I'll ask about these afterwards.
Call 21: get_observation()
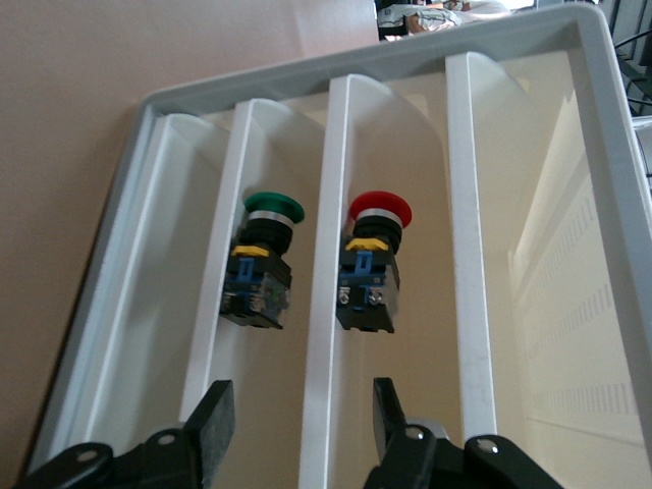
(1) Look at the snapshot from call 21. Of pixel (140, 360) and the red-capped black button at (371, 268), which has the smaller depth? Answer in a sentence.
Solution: The nearer to the camera, of pixel (140, 360) and the red-capped black button at (371, 268), is the red-capped black button at (371, 268).
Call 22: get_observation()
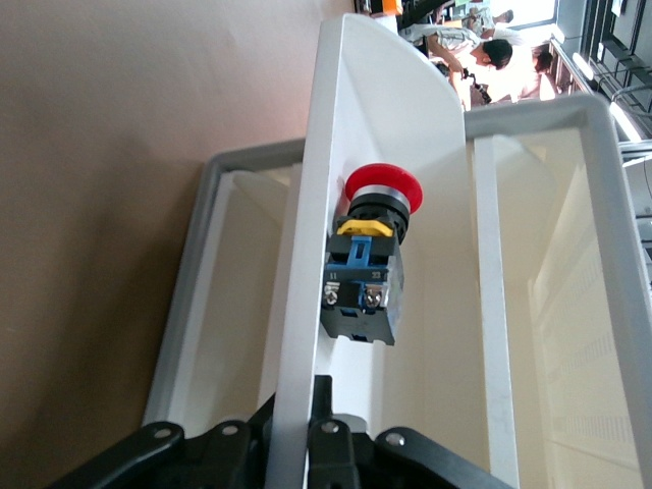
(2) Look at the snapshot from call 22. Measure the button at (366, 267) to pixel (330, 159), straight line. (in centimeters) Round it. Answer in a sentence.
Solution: The estimated distance from pixel (330, 159) to the button at (366, 267) is 5 centimeters.
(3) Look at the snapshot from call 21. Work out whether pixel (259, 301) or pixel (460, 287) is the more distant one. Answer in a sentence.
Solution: Ranking pixel (259, 301) and pixel (460, 287) by depth, the farther comes out as pixel (259, 301).
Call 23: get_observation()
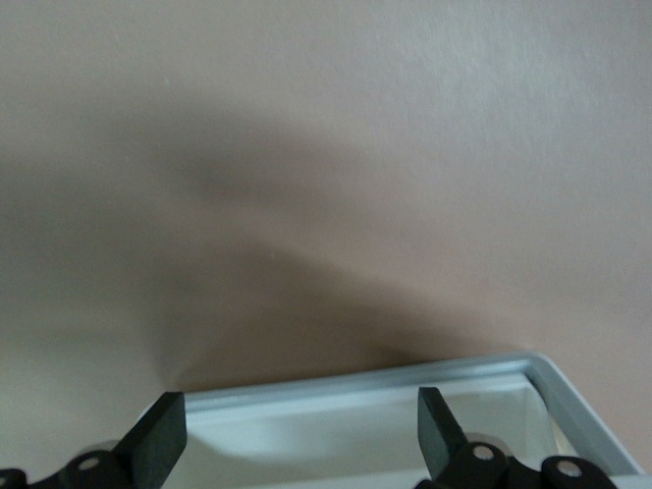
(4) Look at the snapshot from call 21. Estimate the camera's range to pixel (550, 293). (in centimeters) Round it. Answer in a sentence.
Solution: Along the camera's viewing axis, pixel (550, 293) is 32 centimeters out.
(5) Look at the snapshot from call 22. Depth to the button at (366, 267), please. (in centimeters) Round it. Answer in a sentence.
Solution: From where the picture was taken, the button at (366, 267) is about 16 centimeters away.
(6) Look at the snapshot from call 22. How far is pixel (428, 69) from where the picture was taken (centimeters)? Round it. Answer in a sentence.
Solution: The estimated depth of pixel (428, 69) from the camera is 22 centimeters.
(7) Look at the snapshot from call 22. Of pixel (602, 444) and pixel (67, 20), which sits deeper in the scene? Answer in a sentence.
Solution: Of pixel (602, 444) and pixel (67, 20), the one farther from the camera is pixel (602, 444).
